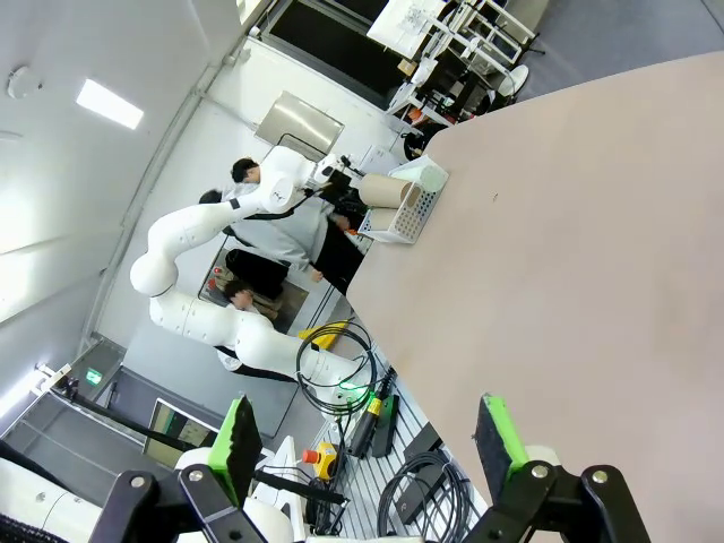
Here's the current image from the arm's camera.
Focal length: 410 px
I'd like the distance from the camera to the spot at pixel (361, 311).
104 cm.

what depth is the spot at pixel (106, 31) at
182 cm.

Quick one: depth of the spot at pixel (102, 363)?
392 cm.

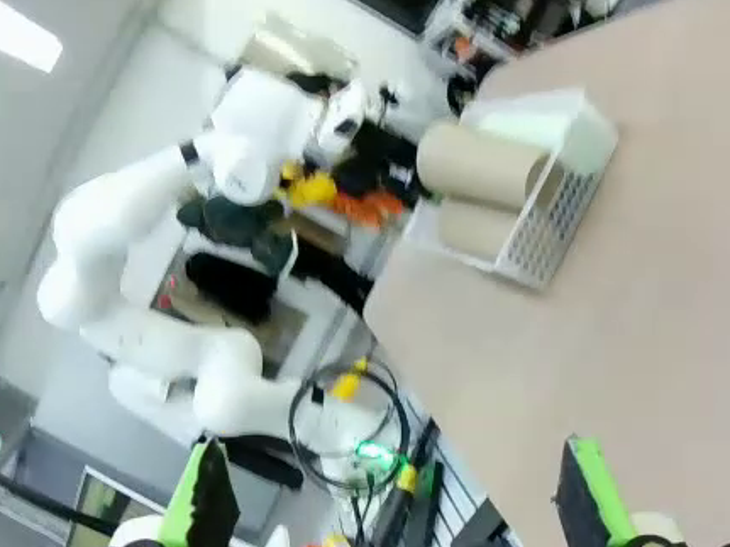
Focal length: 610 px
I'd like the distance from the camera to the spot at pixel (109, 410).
398 cm.

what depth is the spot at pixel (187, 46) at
397 cm.

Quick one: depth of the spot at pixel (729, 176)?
43 cm.

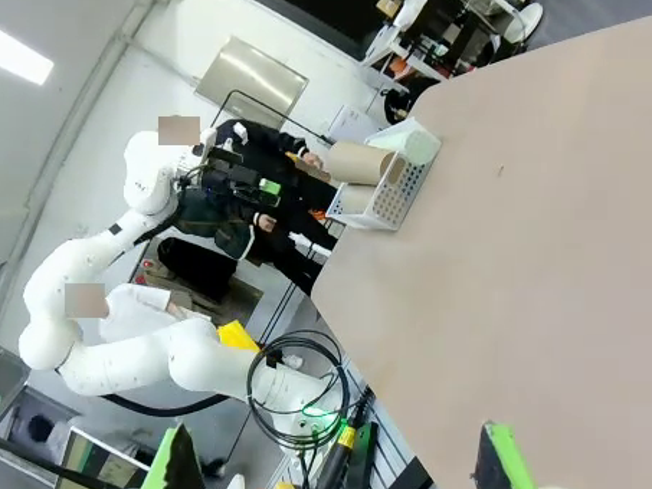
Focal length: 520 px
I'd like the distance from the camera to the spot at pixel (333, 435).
100 cm.

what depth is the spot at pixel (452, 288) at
65 cm.

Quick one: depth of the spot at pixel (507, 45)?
287 cm.

